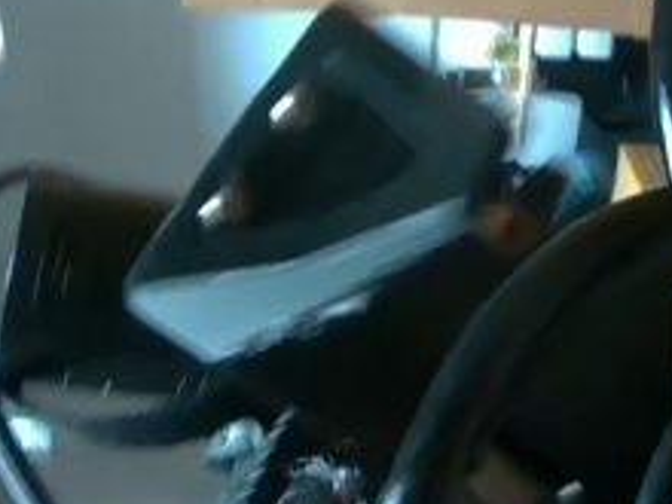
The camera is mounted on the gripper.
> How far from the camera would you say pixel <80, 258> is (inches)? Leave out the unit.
9.5
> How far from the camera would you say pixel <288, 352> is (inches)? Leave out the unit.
7.4
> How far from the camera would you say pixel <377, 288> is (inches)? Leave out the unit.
7.0
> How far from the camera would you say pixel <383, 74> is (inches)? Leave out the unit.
6.8
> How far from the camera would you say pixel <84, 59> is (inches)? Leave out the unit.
123.0
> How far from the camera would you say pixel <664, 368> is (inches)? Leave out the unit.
8.4
